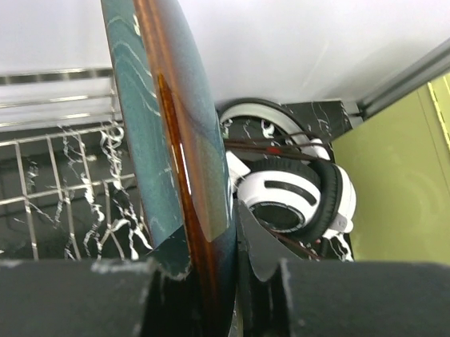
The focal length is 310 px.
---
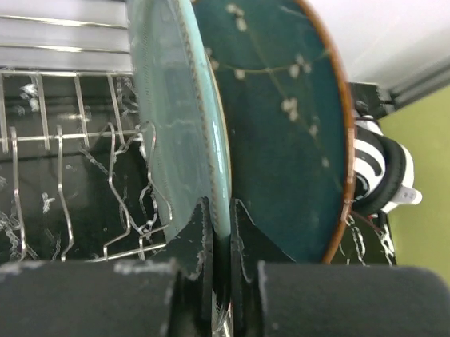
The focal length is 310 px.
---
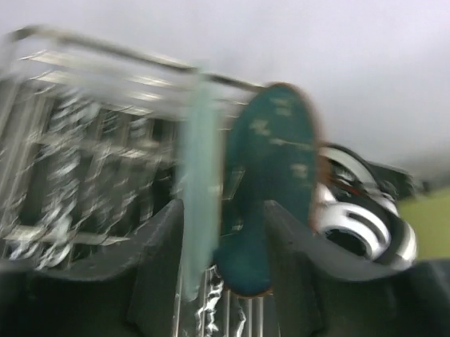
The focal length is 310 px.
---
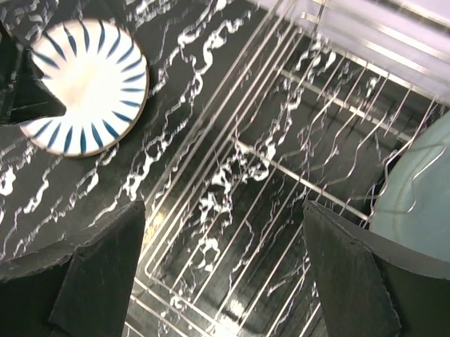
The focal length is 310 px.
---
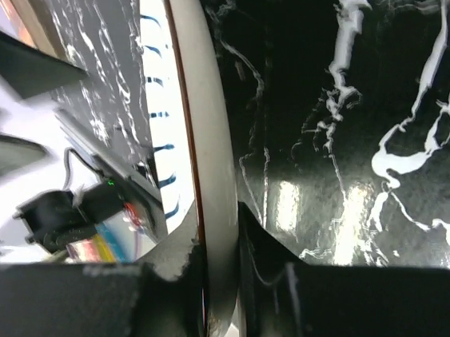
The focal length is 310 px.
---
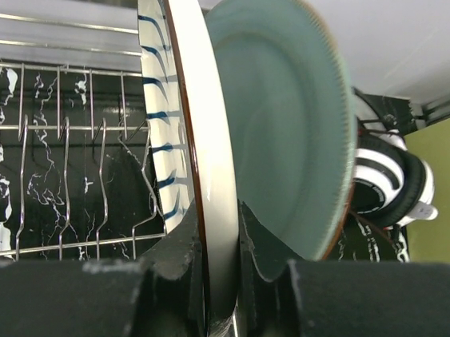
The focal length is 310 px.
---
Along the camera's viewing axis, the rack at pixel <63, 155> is 0.306 m out.
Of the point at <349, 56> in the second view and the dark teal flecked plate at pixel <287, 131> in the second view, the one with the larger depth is the point at <349, 56> in the second view.
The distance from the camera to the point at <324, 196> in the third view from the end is 0.390 m.
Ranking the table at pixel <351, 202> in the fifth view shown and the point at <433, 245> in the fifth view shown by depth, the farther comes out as the table at pixel <351, 202> in the fifth view shown.
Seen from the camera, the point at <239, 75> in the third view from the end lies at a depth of 0.429 m.
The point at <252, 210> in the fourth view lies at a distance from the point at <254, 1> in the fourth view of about 0.296 m.
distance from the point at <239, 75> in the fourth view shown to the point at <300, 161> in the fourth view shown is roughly 0.144 m
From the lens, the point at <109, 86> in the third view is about 0.397 m away.
